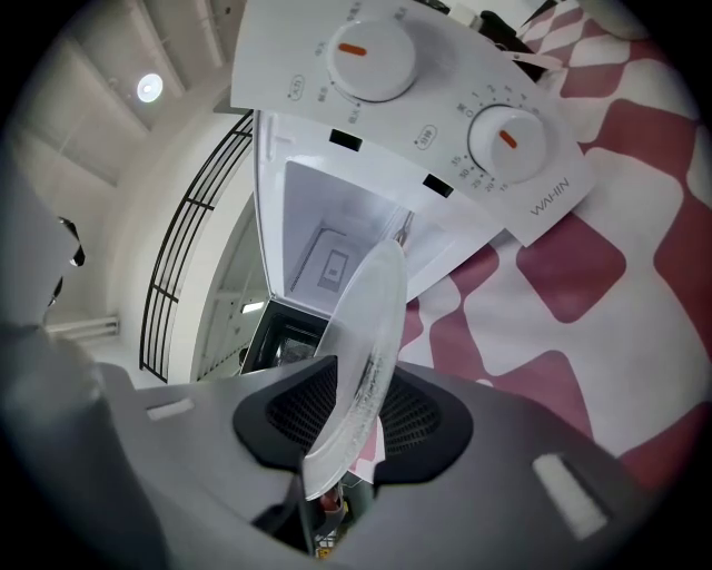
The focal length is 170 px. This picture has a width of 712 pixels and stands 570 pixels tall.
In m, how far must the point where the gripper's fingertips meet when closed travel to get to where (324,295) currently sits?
0.28

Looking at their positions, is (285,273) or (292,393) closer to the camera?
(292,393)

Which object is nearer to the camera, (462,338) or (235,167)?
(462,338)

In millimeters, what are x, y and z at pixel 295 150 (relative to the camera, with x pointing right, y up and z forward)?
(-44, 92, 99)

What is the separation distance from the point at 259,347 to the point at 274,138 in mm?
328

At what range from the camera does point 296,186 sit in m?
0.15

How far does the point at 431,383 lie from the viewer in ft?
0.23

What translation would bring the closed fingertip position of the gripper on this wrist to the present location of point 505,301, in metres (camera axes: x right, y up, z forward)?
(0.142, 0.034, 0.016)

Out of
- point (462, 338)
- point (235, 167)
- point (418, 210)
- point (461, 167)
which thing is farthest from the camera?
point (235, 167)

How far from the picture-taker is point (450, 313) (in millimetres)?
186

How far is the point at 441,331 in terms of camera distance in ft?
0.62

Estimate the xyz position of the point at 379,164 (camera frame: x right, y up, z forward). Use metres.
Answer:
(0.015, 0.073, 0.093)

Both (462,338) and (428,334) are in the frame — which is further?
(428,334)

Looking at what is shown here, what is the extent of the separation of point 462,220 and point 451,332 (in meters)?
0.13

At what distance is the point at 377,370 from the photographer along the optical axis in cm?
8.8

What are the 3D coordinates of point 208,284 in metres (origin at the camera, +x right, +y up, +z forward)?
(-1.732, -0.054, 1.592)

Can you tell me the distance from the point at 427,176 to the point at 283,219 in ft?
0.45

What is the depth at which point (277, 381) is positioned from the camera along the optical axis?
0.07 m

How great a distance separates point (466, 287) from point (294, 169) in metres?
0.21

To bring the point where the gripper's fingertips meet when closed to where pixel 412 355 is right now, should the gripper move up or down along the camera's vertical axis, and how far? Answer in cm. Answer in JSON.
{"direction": "down", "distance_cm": 5.7}

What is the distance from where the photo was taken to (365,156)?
0.09m

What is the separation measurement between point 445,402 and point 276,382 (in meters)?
0.08

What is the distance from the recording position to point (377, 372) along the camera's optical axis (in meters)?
0.09

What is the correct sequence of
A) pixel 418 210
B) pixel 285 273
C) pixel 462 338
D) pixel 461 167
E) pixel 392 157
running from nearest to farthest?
1. pixel 461 167
2. pixel 392 157
3. pixel 418 210
4. pixel 462 338
5. pixel 285 273

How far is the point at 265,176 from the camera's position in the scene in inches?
4.71

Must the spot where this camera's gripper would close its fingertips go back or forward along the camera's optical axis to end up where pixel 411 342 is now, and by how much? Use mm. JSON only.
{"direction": "forward", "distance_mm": 134}

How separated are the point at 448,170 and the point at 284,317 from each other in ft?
1.12
